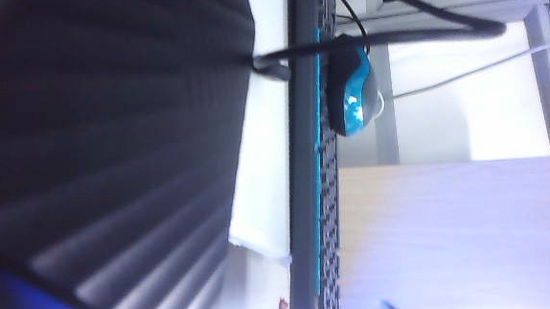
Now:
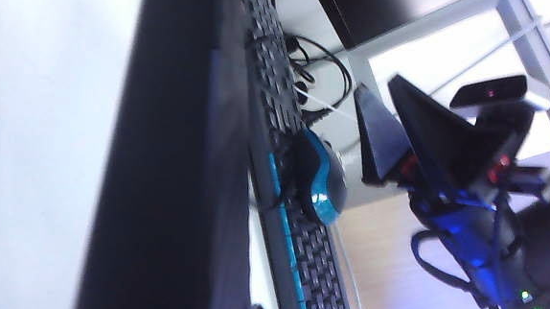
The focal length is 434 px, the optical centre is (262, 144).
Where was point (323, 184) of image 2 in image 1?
[358, 87]
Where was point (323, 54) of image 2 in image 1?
[350, 16]
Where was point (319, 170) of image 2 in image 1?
[358, 70]
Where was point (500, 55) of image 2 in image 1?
[517, 63]
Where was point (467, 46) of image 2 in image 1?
[487, 47]
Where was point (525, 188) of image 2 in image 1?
out of view
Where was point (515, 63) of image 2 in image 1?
[529, 75]
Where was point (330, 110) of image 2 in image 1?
hidden
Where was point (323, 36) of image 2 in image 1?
out of view
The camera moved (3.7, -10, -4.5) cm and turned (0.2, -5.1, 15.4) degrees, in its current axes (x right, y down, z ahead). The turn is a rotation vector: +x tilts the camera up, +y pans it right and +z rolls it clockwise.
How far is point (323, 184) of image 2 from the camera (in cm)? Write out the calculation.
Match in image 1: (358, 87)
Lens distortion: small
With the camera's turn undone = (358, 87) rotated by (-0.2, 5.1, -15.4) degrees = (380, 58)
Disparity in y = 58 - 184 = -126 px
Pixels from centre = 58 - 144 = -86 px
Depth = (focal length · move down - pixels from centre · move ahead) / disparity = (434 · (-10) - (-86) · (-4.5)) / (-126) = (-4340 - 387) / (-126) = -4727 / (-126) = 37.5 cm
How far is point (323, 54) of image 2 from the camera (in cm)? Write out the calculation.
Match in image 1: (350, 16)
Lens distortion: small
With the camera's turn undone = (350, 16) rotated by (-0.2, 5.1, -15.4) degrees = (352, -9)
Disparity in y = -9 - 54 = -63 px
Pixels from centre = -9 - 144 = -153 px
Depth = (focal length · move down - pixels from centre · move ahead) / disparity = (434 · (-10) - (-153) · (-4.5)) / (-63) = (-4340 - 688.5) / (-63) = -5028.5 / (-63) = 79.8 cm
